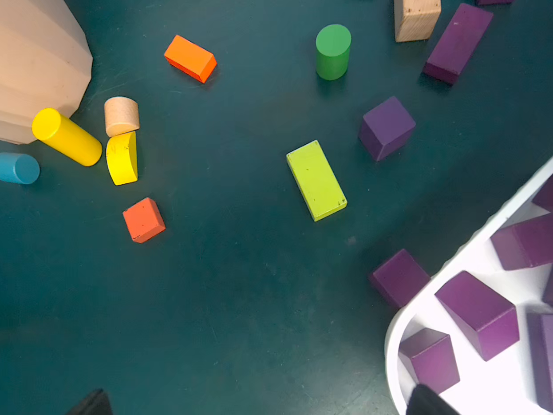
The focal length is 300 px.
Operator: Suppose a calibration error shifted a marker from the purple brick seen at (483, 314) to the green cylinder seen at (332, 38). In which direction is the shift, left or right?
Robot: left
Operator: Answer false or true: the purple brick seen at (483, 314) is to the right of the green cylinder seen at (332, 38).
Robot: true
